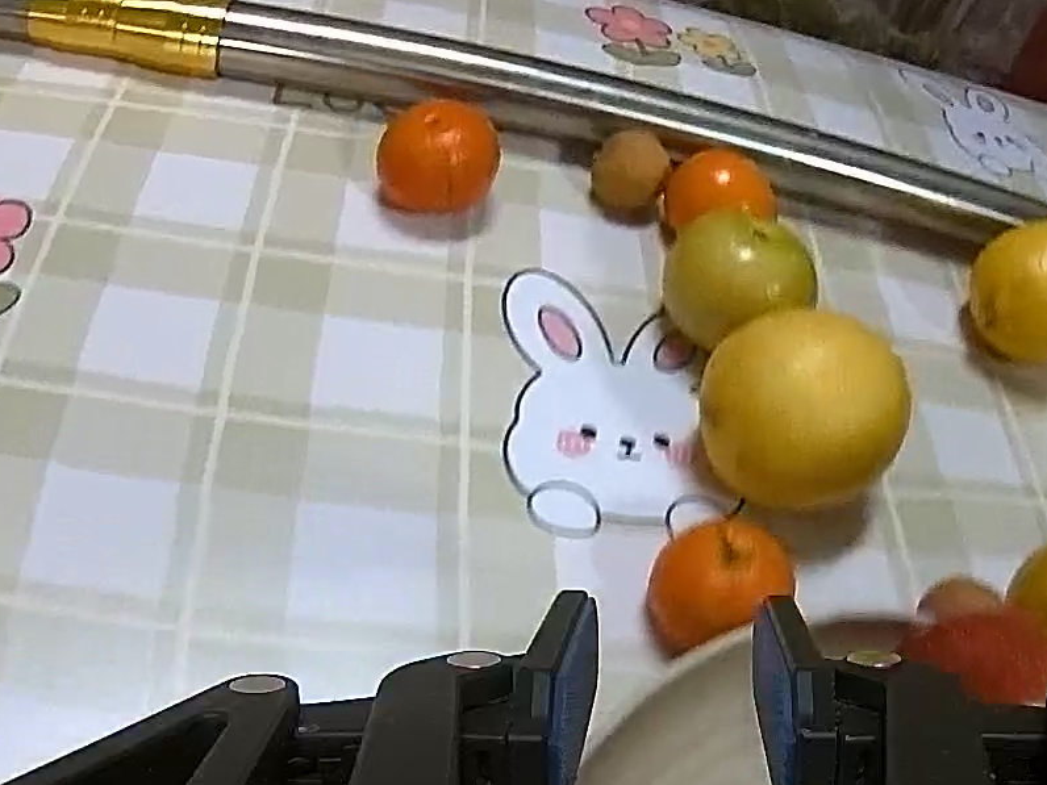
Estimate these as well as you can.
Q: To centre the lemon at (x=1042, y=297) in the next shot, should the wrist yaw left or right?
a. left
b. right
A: b
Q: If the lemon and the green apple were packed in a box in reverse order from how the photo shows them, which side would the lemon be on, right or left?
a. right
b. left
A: b
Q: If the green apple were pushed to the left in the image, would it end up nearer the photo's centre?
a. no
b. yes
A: b
